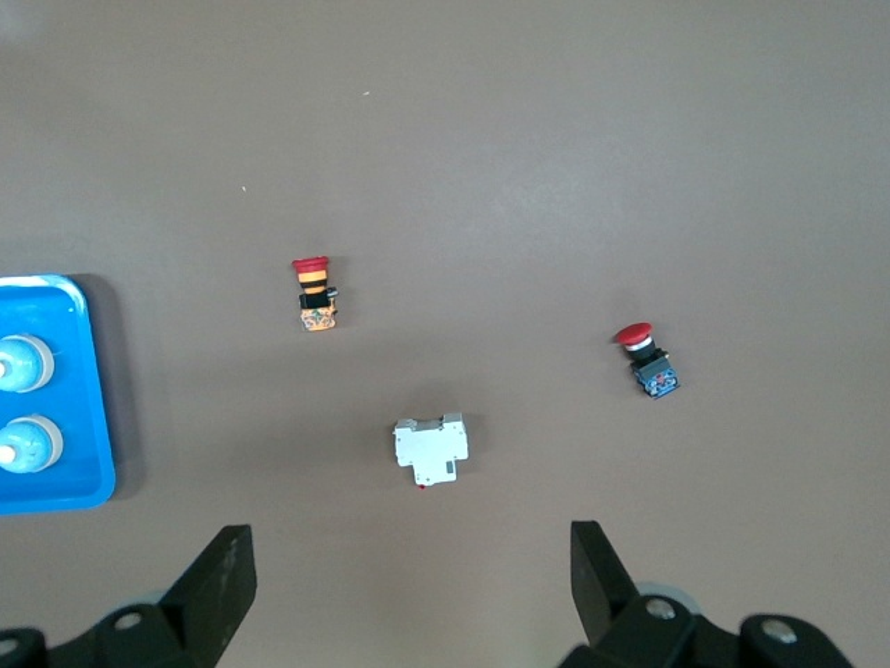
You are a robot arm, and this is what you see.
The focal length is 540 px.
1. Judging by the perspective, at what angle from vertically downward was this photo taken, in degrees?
~8°
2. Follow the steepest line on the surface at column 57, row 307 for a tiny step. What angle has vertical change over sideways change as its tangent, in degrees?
~1°
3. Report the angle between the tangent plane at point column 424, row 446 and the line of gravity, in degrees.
~89°
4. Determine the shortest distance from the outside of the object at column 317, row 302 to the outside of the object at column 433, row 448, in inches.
~5 inches
